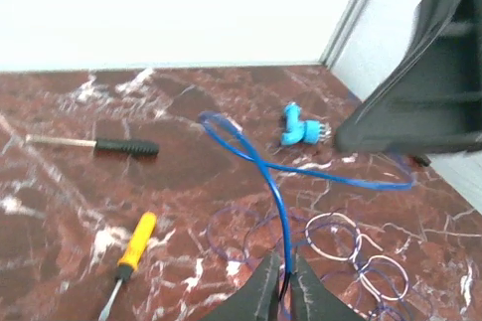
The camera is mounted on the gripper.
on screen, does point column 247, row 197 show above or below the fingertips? Above.
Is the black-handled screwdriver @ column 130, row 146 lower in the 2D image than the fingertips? No.
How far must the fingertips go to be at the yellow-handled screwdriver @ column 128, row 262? 10.5 inches.
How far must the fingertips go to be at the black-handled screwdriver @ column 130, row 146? 15.3 inches.
